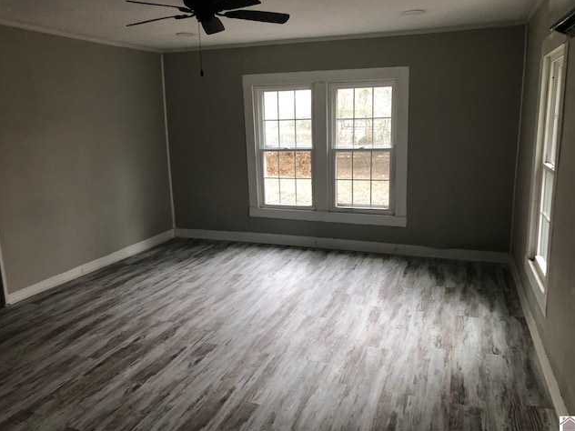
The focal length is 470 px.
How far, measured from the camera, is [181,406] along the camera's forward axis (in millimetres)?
2815

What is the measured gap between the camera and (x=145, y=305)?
4351 mm

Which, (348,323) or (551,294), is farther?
(348,323)

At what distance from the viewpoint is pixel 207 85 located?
6196mm

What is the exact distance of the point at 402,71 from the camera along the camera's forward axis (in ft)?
17.3

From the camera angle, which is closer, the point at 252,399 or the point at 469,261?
the point at 252,399

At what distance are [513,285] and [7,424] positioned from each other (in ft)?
14.1

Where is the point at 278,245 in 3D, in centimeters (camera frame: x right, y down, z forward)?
(-12, 40, 628)

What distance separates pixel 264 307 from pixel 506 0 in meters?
3.34

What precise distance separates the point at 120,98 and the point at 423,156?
3.68 metres

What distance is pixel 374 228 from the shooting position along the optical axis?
579 cm

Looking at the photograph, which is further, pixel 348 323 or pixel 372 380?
pixel 348 323

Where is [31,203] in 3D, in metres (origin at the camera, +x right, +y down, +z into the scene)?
(-2.51, -0.12, 4.59)

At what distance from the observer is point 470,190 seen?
207 inches

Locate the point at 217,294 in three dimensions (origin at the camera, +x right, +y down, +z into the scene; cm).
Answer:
(-68, 77, 459)

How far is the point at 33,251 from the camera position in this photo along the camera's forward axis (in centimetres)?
464

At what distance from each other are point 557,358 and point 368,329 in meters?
1.39

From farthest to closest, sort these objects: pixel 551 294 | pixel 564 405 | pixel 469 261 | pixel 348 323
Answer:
pixel 469 261 → pixel 348 323 → pixel 551 294 → pixel 564 405

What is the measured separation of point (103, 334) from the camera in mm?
3793

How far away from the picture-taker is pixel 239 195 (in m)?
6.38

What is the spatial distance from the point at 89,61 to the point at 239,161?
2.13 metres

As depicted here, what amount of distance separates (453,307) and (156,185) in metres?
4.15

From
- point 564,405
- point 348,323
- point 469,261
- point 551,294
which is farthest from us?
point 469,261
